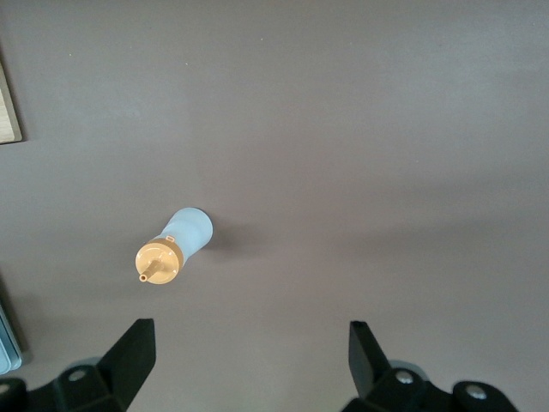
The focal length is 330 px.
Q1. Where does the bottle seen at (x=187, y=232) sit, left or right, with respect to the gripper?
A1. Left

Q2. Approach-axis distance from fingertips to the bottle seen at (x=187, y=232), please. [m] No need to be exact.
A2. 0.30 meters

